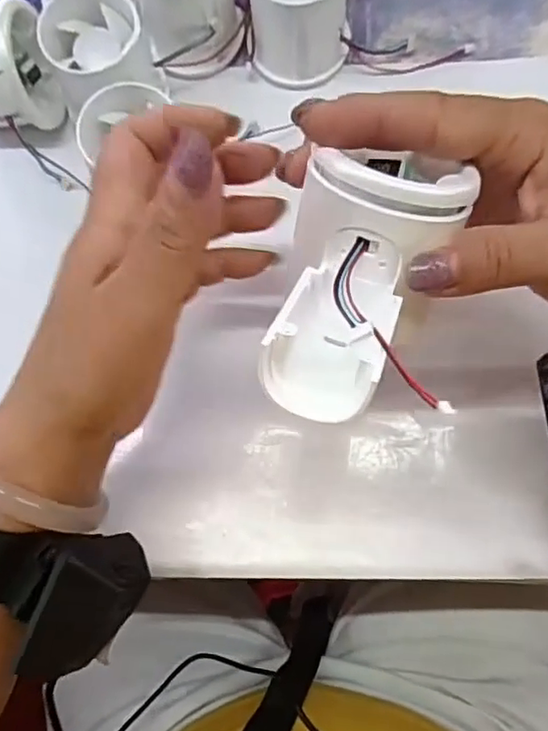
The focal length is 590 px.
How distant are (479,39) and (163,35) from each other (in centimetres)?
18.0

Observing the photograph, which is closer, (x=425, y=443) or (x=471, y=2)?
(x=425, y=443)

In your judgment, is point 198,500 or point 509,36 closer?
point 198,500

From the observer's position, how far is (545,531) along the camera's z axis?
28.4cm

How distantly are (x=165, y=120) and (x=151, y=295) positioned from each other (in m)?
0.08

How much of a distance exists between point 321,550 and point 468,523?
7.8cm

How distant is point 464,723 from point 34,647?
0.29 m

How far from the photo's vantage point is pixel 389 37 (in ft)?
1.23

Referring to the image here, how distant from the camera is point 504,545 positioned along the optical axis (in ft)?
0.94

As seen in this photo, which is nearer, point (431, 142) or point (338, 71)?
point (431, 142)

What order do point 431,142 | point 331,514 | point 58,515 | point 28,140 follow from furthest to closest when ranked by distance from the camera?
point 28,140
point 331,514
point 58,515
point 431,142

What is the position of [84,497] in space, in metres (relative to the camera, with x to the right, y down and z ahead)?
(-0.077, 0.055, 0.238)

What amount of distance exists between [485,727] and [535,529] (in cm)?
17.4

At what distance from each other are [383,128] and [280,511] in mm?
184

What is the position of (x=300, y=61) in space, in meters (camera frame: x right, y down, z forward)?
(0.016, -0.163, 0.351)

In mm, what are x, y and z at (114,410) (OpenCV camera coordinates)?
(-57, 17, 213)

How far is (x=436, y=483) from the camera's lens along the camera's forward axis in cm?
30.2

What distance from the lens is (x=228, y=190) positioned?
10.71 inches

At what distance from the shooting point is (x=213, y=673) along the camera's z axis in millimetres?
410

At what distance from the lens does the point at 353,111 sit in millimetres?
194

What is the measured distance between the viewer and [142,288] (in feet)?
0.64

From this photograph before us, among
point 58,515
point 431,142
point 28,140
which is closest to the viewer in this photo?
point 431,142

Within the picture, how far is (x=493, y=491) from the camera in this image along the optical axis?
0.30 meters
